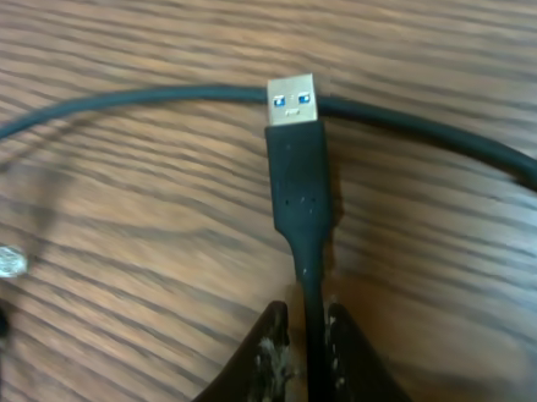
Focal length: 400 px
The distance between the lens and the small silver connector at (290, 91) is 10.0 cm.
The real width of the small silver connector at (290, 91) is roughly 1.2 cm.
